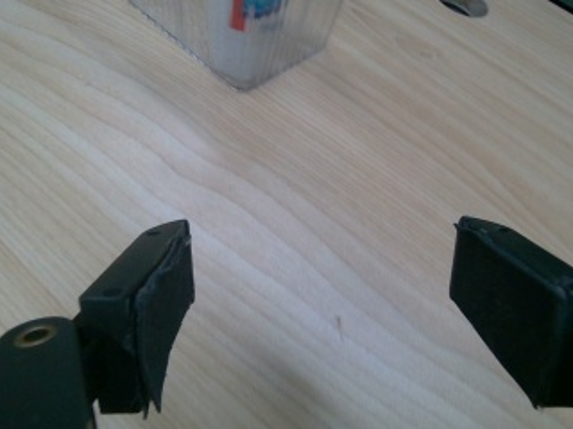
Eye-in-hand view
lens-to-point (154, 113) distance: 19.4 centimetres
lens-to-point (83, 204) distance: 16.3 centimetres
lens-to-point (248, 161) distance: 19.1 centimetres
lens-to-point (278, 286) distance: 16.3 centimetres
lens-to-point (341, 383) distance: 14.9 centimetres
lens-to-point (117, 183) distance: 17.1 centimetres
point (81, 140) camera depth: 17.7 centimetres
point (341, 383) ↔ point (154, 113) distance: 15.1 centimetres
